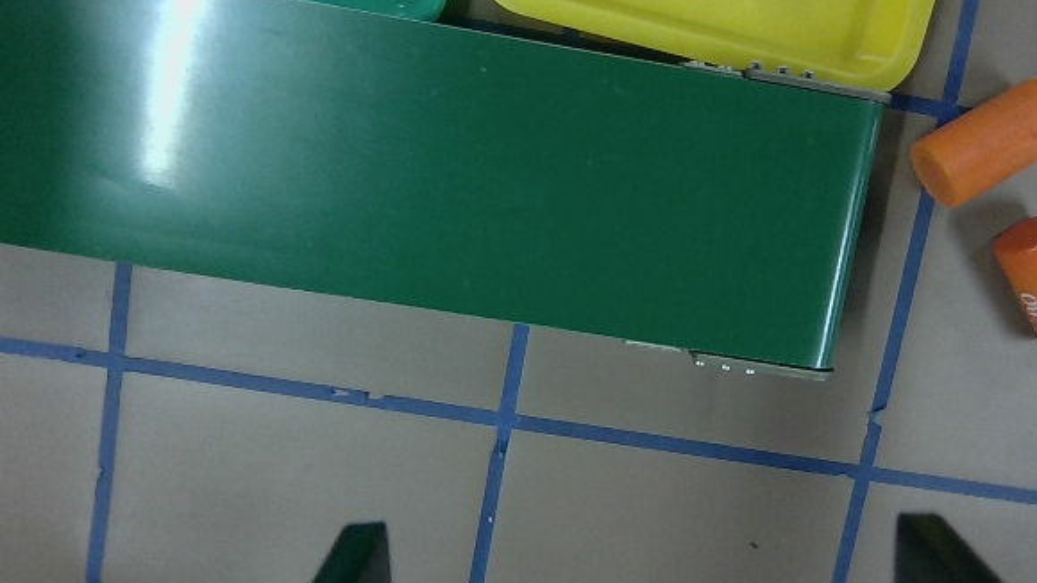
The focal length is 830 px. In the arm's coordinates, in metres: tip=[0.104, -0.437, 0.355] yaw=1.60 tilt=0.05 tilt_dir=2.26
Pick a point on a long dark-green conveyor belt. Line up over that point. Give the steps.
Long dark-green conveyor belt: pixel (220, 131)
Where the gripper would land: (580, 302)
Error right in the image ≈ -0.184 m
Error up in the image ≈ 0.095 m
Image right, in the arm's axes = (cos(yaw), sin(yaw)) = (cos(1.60), sin(1.60)) = (-0.029, 1.000)
Image up, in the arm's axes = (-sin(yaw), cos(yaw)) = (-1.000, -0.029)
Move = error right · image right + error up · image up = -0.184 · (-0.029, 1.000) + 0.095 · (-1.000, -0.029) = (-0.090, -0.187) m
New position = tip + move = (0.104, -0.437) + (-0.090, -0.187) = (0.014, -0.624) m
Distance to move = √((-0.090)² + (-0.187)²) = 0.208 m
Lined up before the move (within 0.02 m)? 0.208 ≥ 0.02, so no
